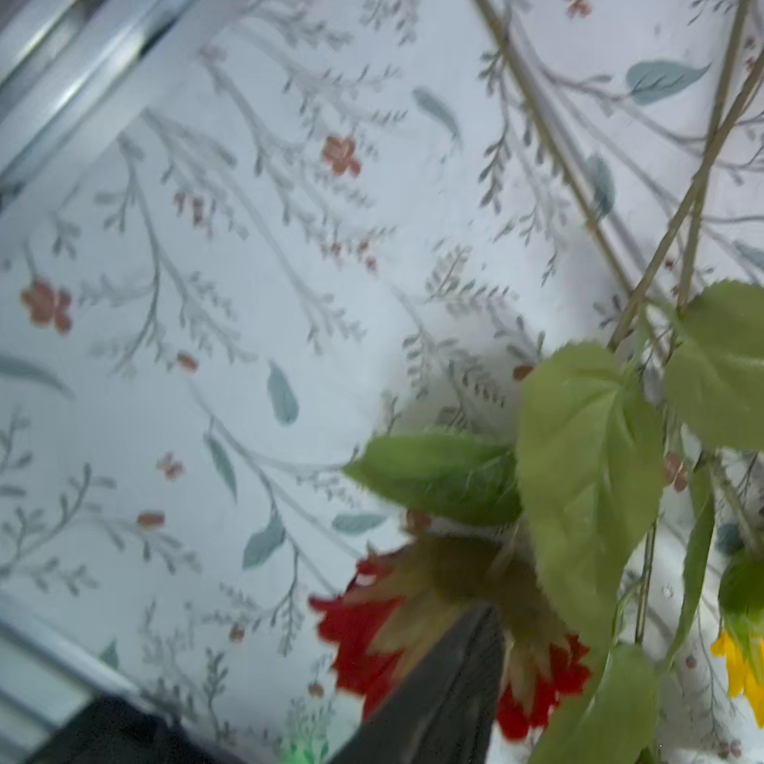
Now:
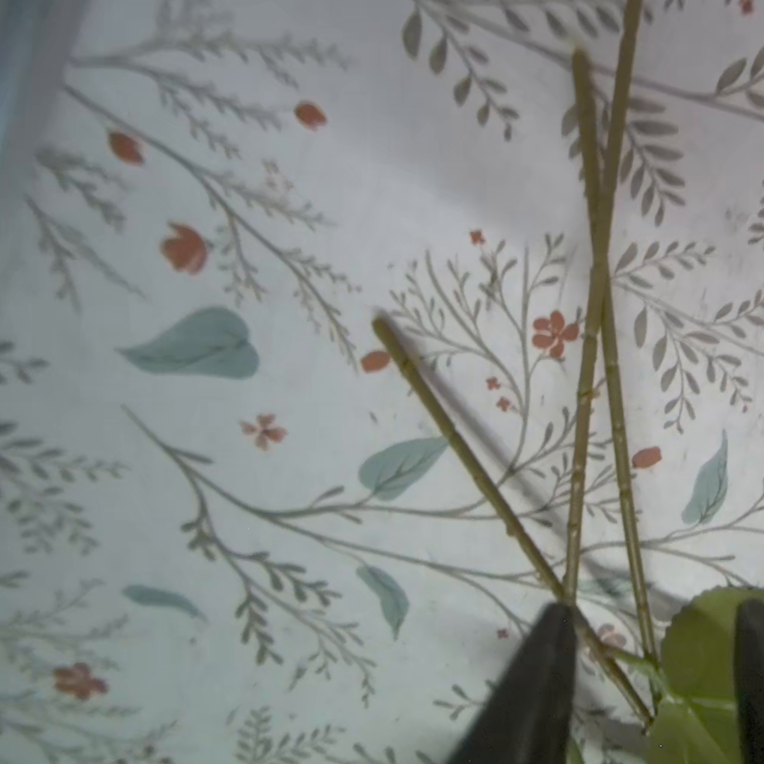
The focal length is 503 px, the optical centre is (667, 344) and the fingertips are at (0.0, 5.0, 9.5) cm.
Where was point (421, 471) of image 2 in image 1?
[671, 91]
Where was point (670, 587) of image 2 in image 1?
out of view
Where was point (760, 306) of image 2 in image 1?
out of view
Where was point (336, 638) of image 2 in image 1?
[548, 209]
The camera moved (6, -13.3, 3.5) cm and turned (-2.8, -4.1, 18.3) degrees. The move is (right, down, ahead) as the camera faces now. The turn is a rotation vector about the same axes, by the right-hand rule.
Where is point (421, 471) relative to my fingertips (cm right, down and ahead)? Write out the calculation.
Same point in image 1: (671, 91)
Lens distortion: small
Without the rotation = (671, 91) rotated by (2.8, 4.1, -18.3) degrees = (621, 67)
Parallax in y = 67 - 471 = -404 px
Pixels from centre = 67 - 344 = -277 px
Depth = (focal length * move down - pixels from centre * move ahead) / parallax = (503 * (-13.3) - (-277) * 3.5) / (-404) = (-6689.9 - (-969.5)) / (-404) = -5720.4 / (-404) = 14.2 cm
Right of the camera ~ -6.9 cm
Down from the camera ~ 3.4 cm
From the fingertips = (right, down, depth) - fingertips = (-6.9, 3.4, 14.2) - (0.0, 5.0, 9.5) = (-6.9, -1.6, 4.7) cm
Between the fingers? no
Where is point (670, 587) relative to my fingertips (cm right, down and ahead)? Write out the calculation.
Same point in image 1: out of view, so can't triangulate
Depth ~ 17.3 cm
Right of the camera ~ 0.1 cm
Down from the camera ~ 7.9 cm
From the fingertips = (right, down, depth) - fingertips = (0.1, 7.9, 17.3) - (0.0, 5.0, 9.5) = (0.1, 2.9, 7.8) cm
Between the fingers? no
